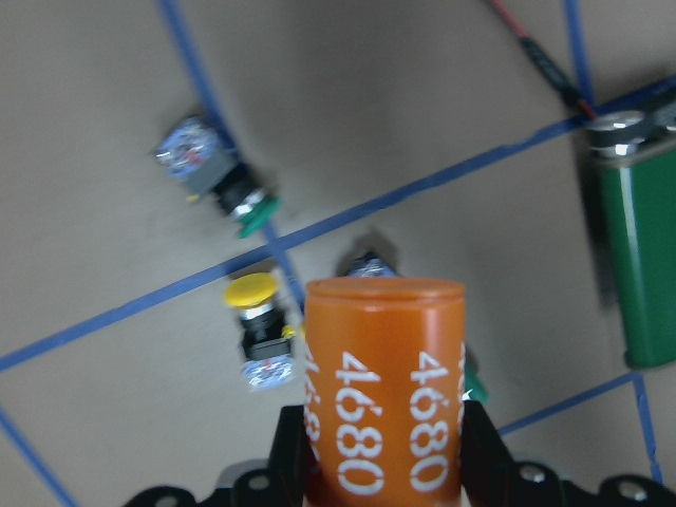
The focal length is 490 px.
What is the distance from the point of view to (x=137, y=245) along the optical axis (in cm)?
33.4

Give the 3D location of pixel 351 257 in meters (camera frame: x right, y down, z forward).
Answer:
(0.007, 0.001, 0.351)

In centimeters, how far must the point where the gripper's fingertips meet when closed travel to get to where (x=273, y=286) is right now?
20.1

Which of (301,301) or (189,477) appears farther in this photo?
(189,477)

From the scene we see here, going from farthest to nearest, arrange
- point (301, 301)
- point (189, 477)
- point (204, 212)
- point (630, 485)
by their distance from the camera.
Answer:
1. point (189, 477)
2. point (301, 301)
3. point (204, 212)
4. point (630, 485)

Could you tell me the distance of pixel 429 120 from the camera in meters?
0.326

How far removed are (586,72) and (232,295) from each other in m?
0.283

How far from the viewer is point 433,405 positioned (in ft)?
0.401

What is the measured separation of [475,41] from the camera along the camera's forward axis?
314 millimetres

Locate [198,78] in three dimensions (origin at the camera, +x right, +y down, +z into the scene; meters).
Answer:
(-0.089, -0.110, 0.306)

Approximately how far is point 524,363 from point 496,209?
13.0 centimetres

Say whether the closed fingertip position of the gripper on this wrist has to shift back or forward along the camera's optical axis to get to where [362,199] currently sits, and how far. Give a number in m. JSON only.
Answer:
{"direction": "forward", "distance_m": 0.179}

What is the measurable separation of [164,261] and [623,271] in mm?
301

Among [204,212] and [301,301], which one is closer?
[204,212]

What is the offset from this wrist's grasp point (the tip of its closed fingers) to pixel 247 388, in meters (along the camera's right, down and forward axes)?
(-0.084, 0.044, 0.215)

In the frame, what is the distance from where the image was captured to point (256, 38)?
0.992 feet

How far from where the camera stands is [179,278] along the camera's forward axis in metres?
0.344

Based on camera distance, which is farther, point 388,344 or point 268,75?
point 268,75

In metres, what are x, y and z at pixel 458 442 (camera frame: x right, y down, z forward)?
(0.032, 0.051, 0.133)

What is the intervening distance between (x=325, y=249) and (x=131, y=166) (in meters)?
0.139

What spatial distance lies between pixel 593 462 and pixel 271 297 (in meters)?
0.319

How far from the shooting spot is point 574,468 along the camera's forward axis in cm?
42.9

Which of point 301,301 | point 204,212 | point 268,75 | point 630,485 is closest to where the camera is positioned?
point 630,485

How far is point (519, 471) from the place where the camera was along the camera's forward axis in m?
0.113

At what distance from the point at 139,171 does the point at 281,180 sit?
9.2 cm

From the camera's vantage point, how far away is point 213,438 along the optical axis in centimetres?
38.5

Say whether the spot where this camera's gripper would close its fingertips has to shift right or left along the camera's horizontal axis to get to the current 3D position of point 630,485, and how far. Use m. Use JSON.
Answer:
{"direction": "right", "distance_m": 0.049}
